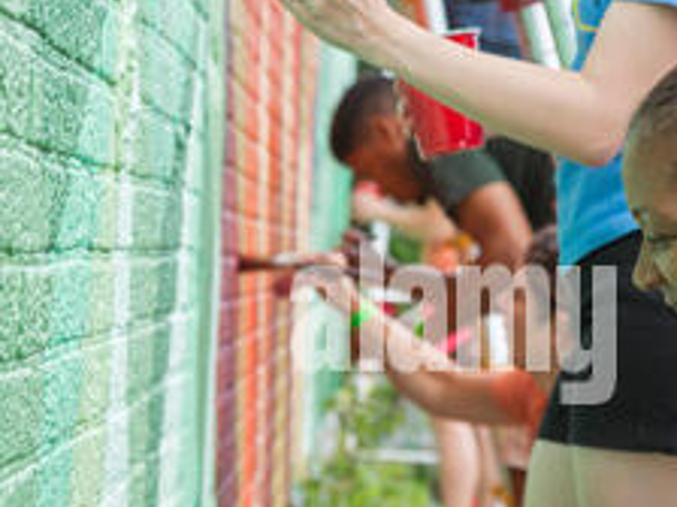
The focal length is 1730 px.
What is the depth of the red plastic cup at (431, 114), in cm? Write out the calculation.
Endpoints: (447, 34), (453, 154)
Actual size ≈ 22.0 cm
Size in the image = √((453 - 447)² + (154 - 34)²) = 120 px
Distance = focal length · actual size / size in the image = 1730 · 22.0 / 120 = 317.2 cm
